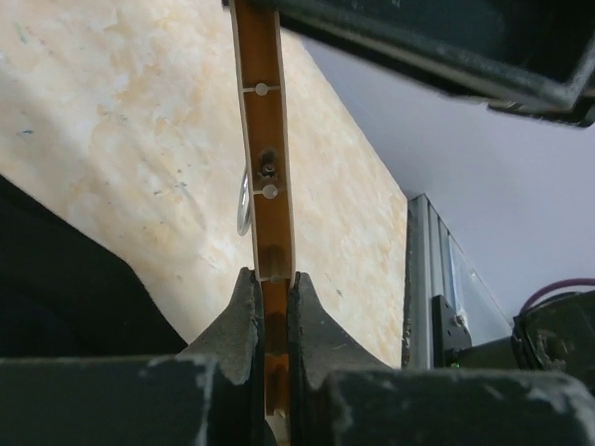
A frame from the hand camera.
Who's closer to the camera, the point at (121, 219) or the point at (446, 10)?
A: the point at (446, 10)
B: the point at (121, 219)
A
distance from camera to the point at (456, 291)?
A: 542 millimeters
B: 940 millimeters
A
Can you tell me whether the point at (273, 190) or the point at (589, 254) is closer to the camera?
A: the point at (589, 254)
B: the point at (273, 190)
B
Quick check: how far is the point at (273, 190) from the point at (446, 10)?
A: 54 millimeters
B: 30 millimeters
A
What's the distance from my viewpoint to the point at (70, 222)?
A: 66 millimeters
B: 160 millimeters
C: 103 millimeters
B
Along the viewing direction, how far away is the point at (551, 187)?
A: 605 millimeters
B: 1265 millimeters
A
